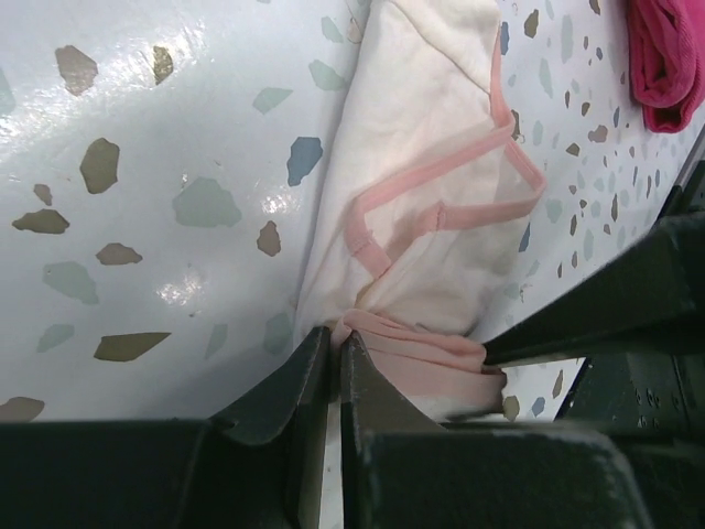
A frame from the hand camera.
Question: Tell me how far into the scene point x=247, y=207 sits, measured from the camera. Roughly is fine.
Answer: The distance between the lens and point x=247, y=207 is 0.13 m.

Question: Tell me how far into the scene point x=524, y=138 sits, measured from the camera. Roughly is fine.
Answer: The distance between the lens and point x=524, y=138 is 0.23 m.

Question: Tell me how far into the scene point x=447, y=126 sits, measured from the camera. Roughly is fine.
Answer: The distance between the lens and point x=447, y=126 is 0.18 m.

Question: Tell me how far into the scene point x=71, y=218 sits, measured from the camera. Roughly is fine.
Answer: The distance between the lens and point x=71, y=218 is 0.10 m.

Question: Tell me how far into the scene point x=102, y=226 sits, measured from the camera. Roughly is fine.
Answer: The distance between the lens and point x=102, y=226 is 0.11 m.

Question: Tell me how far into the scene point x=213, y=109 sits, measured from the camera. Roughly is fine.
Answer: The distance between the lens and point x=213, y=109 is 0.12 m.

